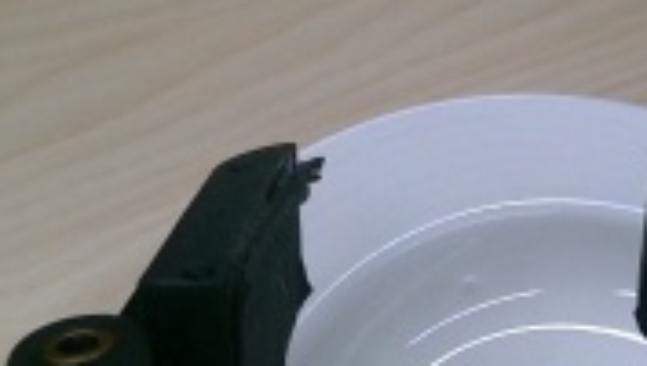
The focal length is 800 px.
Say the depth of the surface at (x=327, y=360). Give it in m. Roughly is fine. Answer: 0.17 m
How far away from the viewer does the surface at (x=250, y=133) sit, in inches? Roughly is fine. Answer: 9 in
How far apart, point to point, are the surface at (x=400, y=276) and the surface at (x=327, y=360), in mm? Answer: 25 mm
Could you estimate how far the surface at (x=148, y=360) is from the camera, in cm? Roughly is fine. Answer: 7 cm
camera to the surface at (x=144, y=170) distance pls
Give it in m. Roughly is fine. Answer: 0.22 m
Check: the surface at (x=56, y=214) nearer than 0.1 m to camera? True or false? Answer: false
